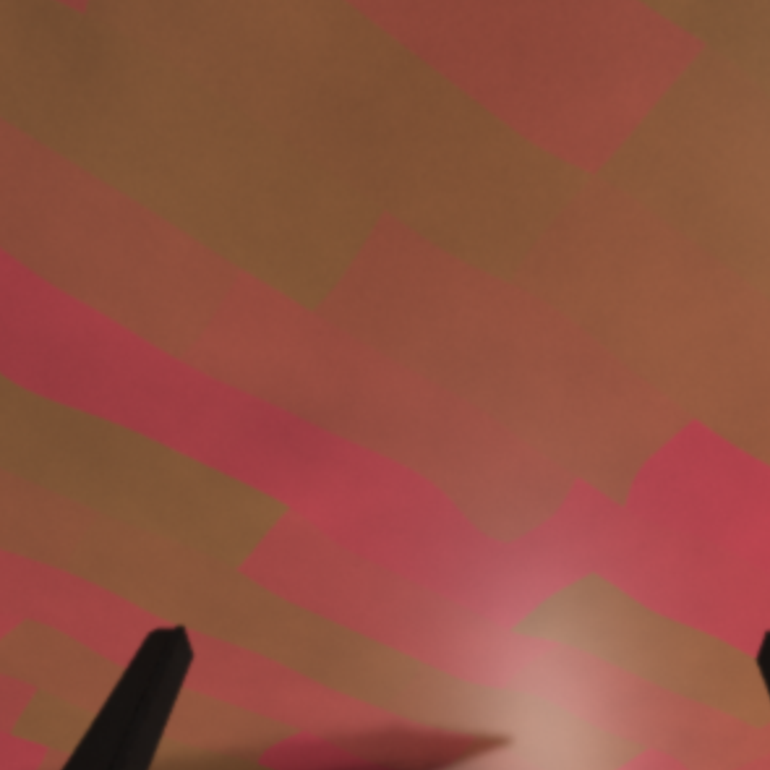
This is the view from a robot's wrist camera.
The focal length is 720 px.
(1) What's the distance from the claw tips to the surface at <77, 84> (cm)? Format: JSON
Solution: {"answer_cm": 10.4}
